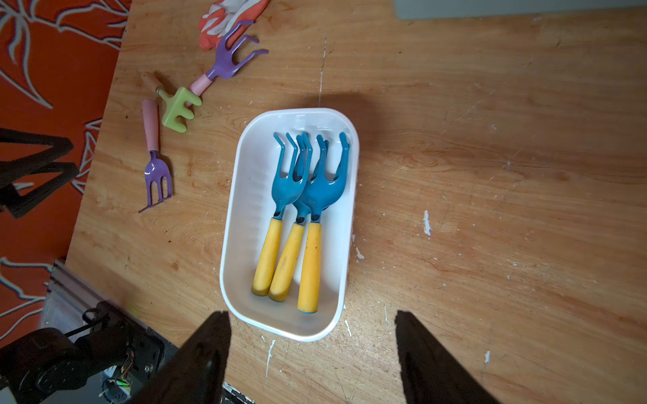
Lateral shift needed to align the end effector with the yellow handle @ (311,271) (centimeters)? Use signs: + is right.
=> -0.9
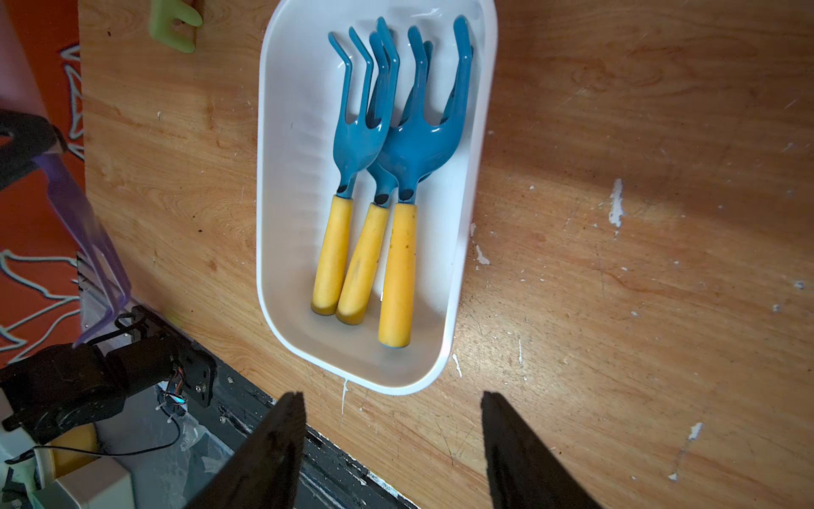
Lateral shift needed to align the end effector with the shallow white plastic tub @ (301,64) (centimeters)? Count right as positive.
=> -7.8
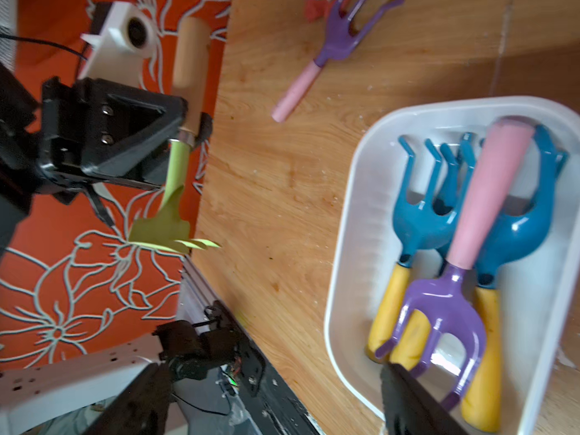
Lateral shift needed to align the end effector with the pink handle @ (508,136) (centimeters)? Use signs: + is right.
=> 15.2
